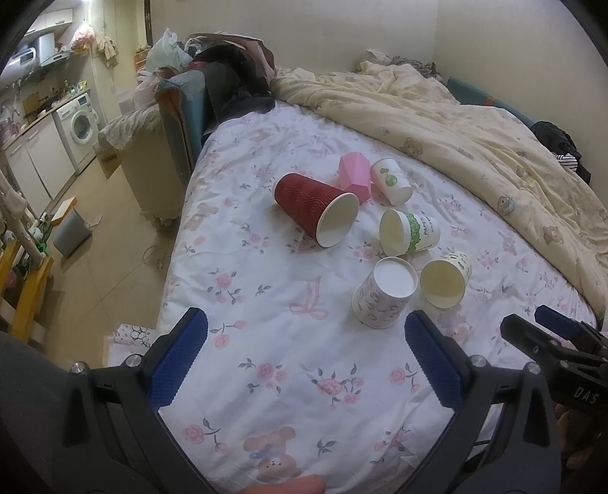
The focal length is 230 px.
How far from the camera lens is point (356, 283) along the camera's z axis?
0.313 meters

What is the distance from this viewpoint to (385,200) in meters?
0.450

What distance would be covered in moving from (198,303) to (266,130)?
1.706ft

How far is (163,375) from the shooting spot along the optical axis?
6.3 centimetres

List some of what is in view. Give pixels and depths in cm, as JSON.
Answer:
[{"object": "red ribbed cup", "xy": [315, 207], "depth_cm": 31.1}, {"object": "flowered bedsheet", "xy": [266, 334], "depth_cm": 25.0}]

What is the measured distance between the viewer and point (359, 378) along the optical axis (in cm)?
22.1

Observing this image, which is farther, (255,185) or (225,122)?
(225,122)

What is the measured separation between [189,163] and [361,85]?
100.9 cm

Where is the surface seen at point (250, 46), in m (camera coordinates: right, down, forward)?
(-0.296, -1.062, 0.896)

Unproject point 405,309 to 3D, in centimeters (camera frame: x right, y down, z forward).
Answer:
(13.4, 8.9, 28.7)

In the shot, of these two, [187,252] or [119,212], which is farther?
[119,212]

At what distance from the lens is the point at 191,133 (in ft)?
1.553

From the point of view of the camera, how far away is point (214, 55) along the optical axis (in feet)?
2.546

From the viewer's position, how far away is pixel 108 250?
91.7 centimetres

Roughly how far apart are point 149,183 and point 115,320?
0.589 m

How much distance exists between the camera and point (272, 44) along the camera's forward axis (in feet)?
3.609

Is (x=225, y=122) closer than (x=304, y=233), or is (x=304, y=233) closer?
(x=304, y=233)

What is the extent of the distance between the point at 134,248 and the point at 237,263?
3.168 ft
